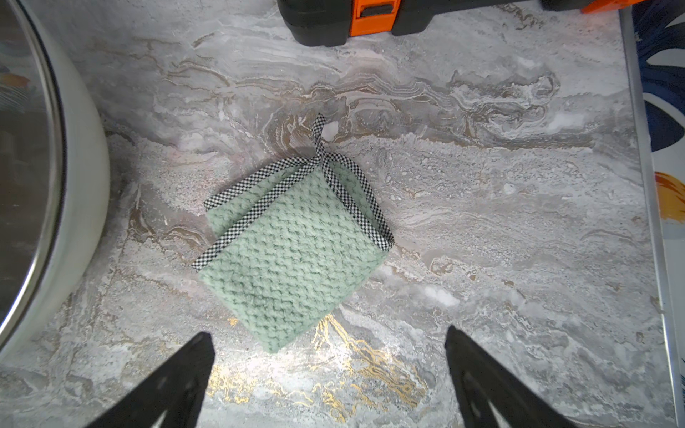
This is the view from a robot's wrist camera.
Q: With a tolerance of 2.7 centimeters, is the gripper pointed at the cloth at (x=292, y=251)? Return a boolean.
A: False
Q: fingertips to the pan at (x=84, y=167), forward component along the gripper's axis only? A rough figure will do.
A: Approx. 9 centimeters
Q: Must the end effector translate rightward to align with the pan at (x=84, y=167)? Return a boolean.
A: False
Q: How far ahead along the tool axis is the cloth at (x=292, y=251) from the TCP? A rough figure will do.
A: Approx. 11 centimeters
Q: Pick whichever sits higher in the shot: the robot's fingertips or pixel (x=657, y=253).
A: Pixel (x=657, y=253)
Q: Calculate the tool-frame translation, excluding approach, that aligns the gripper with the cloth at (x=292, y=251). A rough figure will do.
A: Left 4 centimeters, down 4 centimeters
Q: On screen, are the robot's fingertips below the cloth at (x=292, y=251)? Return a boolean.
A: True
